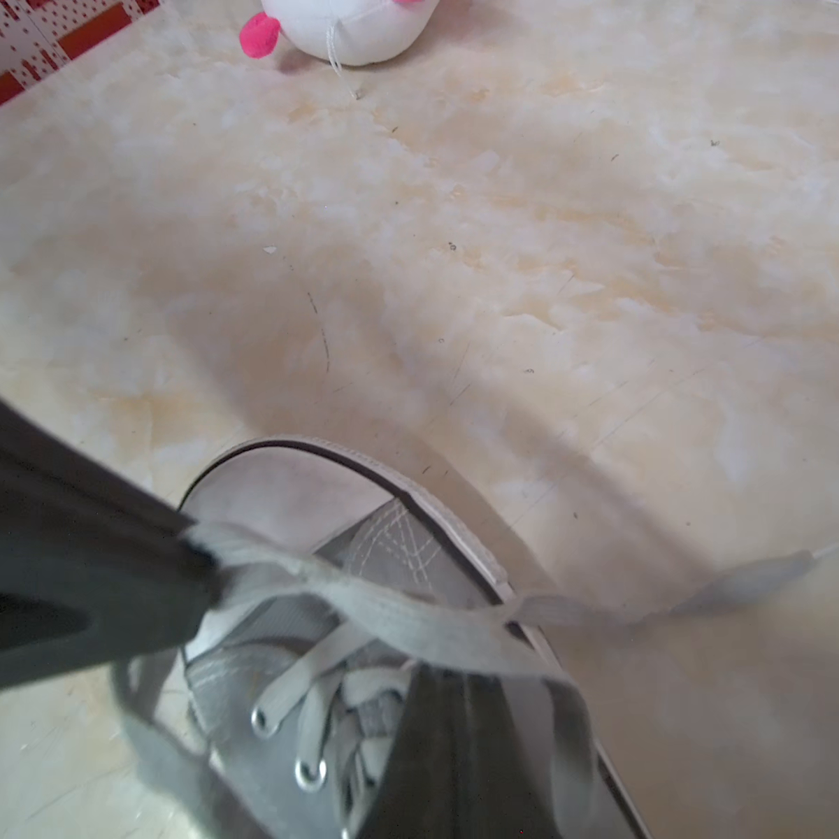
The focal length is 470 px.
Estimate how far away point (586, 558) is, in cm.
15.9
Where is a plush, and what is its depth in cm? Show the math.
Position in the image: (354, 33)
Opposite edges: (240, 34), (419, 34)
Size in pixels = 419 − 240 = 179 px
True size ≈ 11.4 cm
Distance from the camera = focal length × true size ÷ size in pixels = 470 × 11.4 ÷ 179 = 29.9 cm
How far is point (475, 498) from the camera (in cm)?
17.4
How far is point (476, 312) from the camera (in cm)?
21.1
